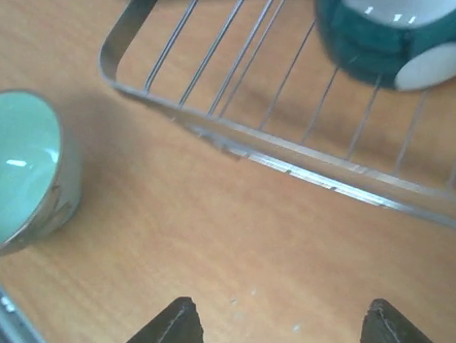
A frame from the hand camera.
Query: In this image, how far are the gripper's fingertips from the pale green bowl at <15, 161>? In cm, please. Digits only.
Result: 29.2
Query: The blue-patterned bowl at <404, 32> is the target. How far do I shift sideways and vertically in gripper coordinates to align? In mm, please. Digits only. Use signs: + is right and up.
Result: (+62, +48)
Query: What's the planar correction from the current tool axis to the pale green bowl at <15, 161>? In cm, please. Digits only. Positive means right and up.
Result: (-20.2, -5.0)
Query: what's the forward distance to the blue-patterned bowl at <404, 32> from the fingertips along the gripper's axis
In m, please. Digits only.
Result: 0.147
